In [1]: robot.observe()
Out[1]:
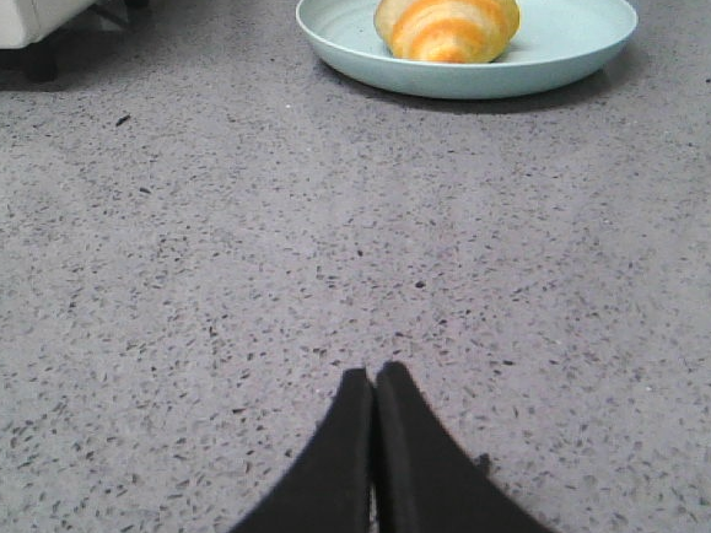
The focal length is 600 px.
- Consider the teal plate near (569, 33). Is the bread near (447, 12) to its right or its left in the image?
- Left.
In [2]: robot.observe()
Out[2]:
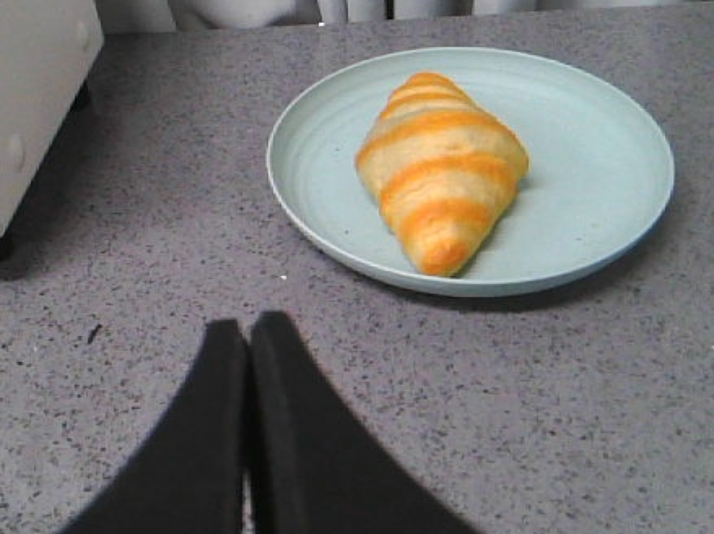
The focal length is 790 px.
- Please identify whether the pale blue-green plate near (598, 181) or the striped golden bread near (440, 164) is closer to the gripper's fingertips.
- The striped golden bread.
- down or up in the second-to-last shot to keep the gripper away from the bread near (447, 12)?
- Down.
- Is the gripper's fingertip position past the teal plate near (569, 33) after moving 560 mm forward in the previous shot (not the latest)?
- Yes.
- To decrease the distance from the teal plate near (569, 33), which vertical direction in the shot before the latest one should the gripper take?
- Up.
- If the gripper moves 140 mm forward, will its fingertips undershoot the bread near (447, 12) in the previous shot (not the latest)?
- Yes.
